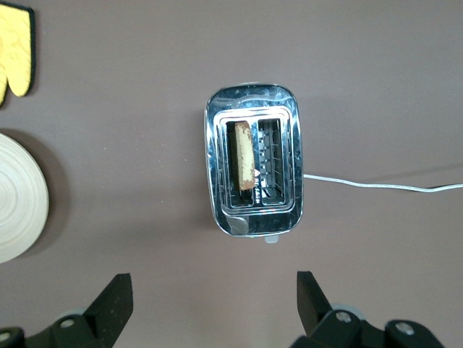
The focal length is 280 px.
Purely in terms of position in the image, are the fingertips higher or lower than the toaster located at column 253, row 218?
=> lower
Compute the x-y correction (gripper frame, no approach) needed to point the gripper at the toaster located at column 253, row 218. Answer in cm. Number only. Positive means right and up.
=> 4.7, -4.6
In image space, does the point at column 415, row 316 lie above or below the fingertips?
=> below
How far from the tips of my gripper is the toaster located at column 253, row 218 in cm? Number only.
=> 30.0
